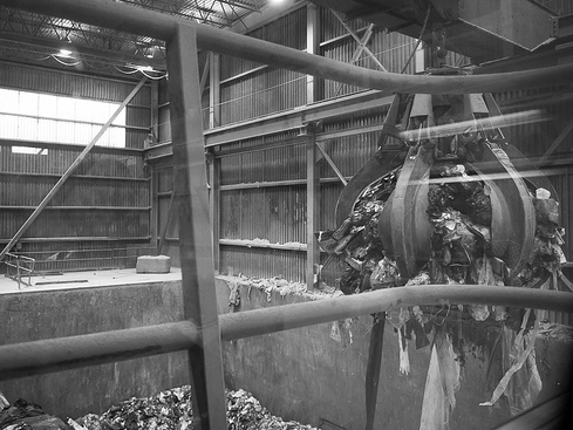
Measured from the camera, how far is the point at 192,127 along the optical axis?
1.05 m

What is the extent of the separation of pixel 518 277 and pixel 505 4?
1.82 m

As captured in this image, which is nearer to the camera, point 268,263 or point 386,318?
point 386,318

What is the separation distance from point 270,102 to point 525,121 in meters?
7.40

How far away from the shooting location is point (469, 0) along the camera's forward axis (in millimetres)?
2678

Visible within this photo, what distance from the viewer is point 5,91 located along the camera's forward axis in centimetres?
656

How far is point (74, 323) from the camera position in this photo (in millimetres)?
8232

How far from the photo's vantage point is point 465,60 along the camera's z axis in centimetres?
401

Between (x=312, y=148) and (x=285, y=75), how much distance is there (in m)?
1.74

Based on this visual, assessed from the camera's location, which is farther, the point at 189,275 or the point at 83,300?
the point at 83,300

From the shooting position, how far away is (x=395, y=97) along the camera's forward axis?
2486mm

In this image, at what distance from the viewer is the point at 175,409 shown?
7527 mm

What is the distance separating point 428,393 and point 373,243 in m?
0.93

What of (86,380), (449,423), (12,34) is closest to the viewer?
(449,423)

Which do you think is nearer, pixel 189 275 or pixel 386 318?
pixel 189 275

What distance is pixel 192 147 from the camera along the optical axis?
1.04 metres

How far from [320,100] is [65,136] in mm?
6129

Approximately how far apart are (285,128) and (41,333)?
604cm

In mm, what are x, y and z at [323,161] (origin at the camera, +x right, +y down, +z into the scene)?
(725, -1062, 8999)

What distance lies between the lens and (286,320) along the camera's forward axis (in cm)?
108

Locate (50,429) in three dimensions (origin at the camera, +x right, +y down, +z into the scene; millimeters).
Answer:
(-2641, 2403, 4988)

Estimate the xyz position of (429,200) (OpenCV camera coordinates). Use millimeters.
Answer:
(643, -65, 2113)

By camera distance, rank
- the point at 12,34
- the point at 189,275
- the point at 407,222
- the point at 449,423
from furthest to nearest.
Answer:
the point at 12,34
the point at 449,423
the point at 407,222
the point at 189,275
